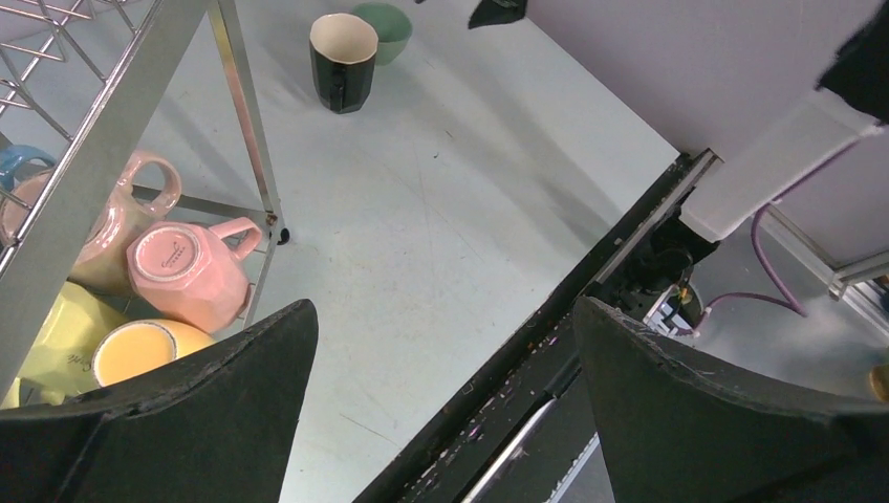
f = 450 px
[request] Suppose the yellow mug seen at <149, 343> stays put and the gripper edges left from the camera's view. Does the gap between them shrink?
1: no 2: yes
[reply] 2: yes
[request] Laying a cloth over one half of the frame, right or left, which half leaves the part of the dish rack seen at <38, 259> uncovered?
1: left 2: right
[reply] 2: right
